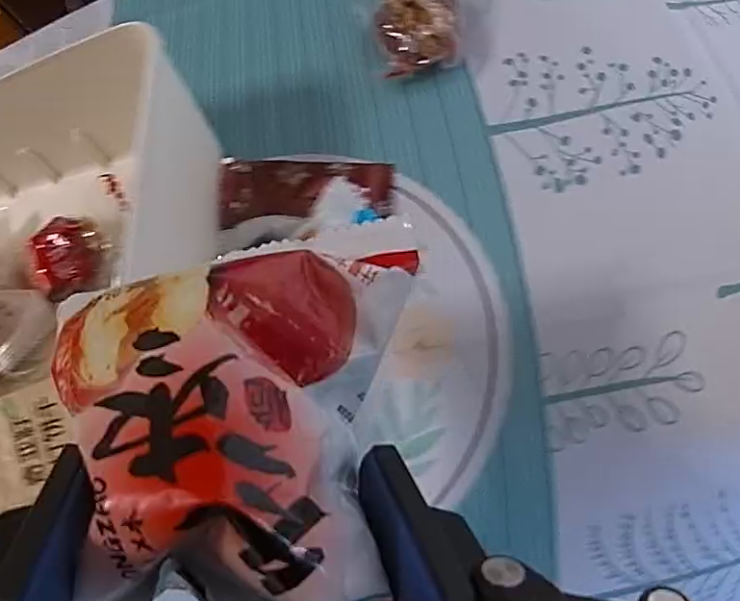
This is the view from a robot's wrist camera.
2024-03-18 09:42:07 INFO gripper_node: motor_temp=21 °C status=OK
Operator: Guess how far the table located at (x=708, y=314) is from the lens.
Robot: Roughly 22.2 centimeters.
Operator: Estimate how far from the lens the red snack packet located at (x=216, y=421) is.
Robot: Roughly 8.8 centimeters.
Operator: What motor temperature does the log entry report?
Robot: 21 °C
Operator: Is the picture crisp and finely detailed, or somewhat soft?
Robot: Somewhat soft
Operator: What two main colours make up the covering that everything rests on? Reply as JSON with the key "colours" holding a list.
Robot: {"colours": ["teal", "white"]}
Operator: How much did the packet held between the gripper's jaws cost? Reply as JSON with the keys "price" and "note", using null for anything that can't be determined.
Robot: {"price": null, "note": "The photo doesn't show what the packet cost, so I can't tell."}
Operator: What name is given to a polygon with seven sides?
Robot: A polygon with seven sides is called a heptagon.
